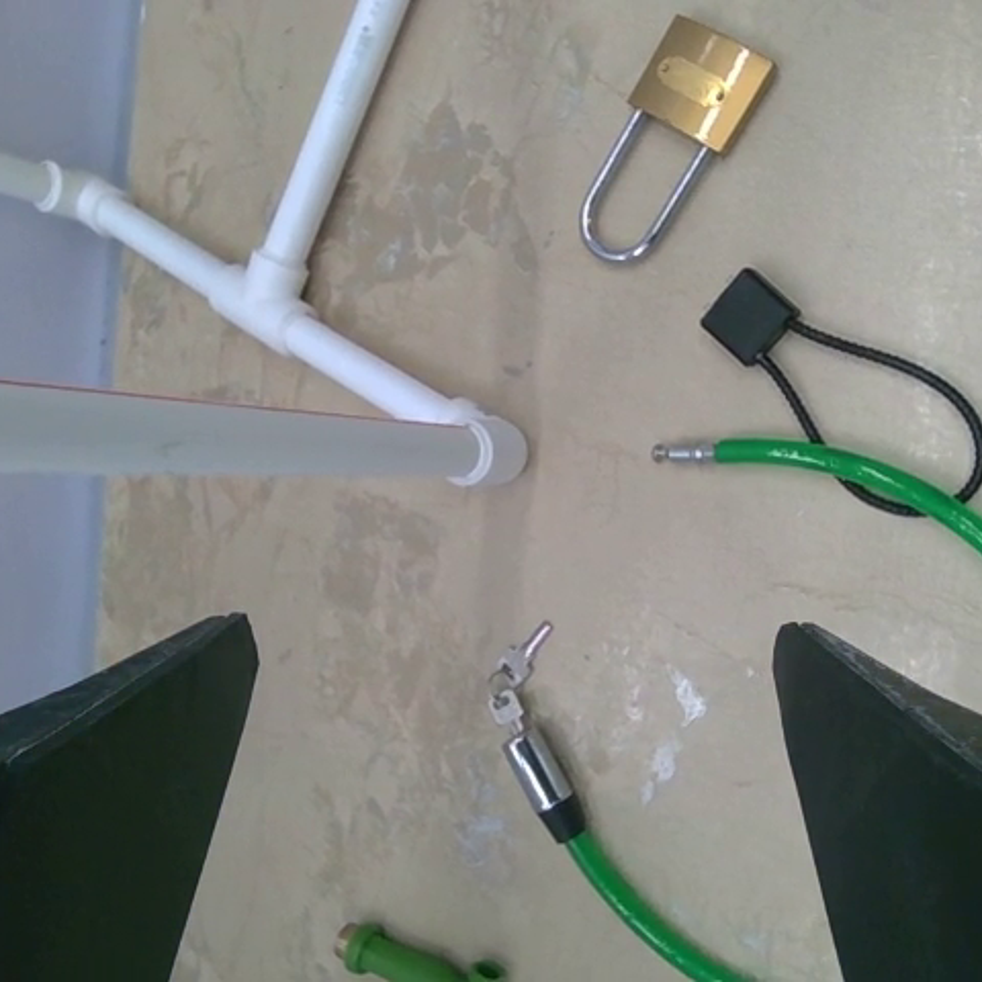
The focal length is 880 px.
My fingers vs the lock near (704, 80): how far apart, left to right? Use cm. Right by 7.7cm.
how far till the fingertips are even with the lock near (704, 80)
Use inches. 13.0in.
